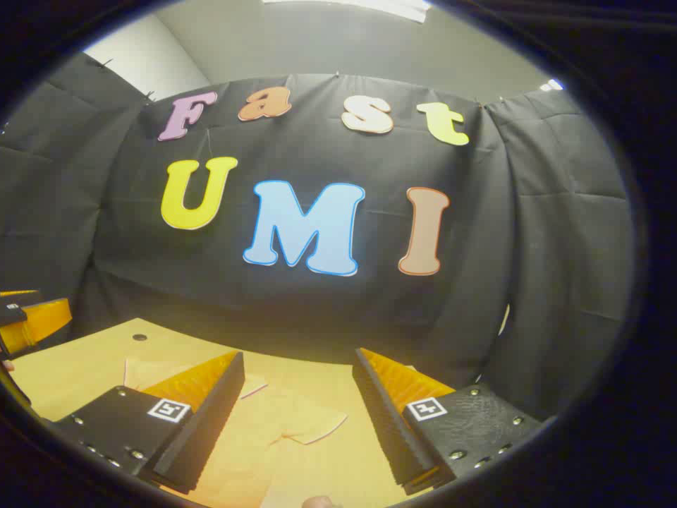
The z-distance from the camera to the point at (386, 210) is 65 centimetres.
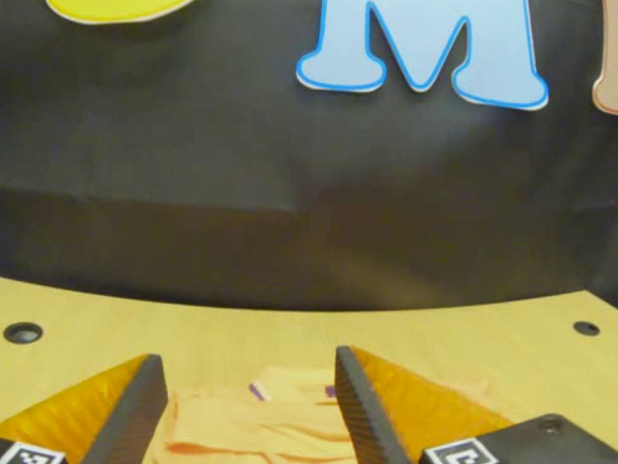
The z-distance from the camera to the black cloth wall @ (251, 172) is 55 centimetres.
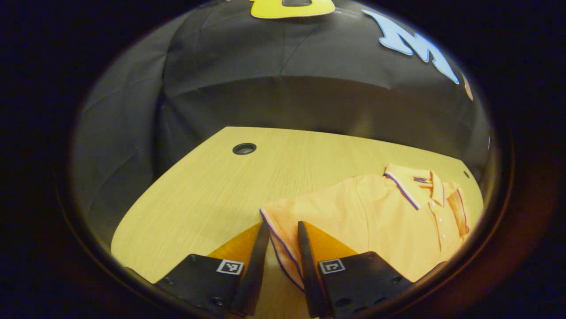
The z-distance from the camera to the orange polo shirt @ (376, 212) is 15 centimetres.
